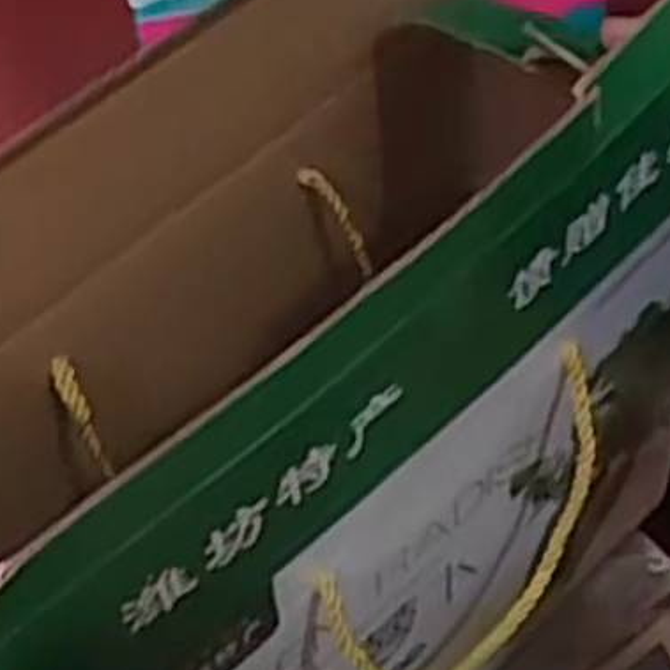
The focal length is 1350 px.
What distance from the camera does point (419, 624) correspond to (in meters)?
0.558

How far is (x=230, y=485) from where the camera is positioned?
37.8 cm

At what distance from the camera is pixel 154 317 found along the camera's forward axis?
0.540m

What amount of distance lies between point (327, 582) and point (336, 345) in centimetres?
10.7

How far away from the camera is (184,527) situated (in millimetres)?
375

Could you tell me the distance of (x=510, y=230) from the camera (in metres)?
0.416

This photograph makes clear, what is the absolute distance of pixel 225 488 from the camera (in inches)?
14.87

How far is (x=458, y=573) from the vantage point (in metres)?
0.549

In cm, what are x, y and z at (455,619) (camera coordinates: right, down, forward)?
(5.2, 12.3, 57.1)

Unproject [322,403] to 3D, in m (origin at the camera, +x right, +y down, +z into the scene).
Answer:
(-0.004, 0.020, 0.389)

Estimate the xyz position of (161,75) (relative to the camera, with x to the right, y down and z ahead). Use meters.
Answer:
(-0.059, -0.088, 0.471)

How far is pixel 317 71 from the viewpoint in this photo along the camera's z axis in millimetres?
542

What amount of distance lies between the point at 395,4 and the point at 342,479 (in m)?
0.213

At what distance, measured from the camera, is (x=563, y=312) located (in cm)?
48.0
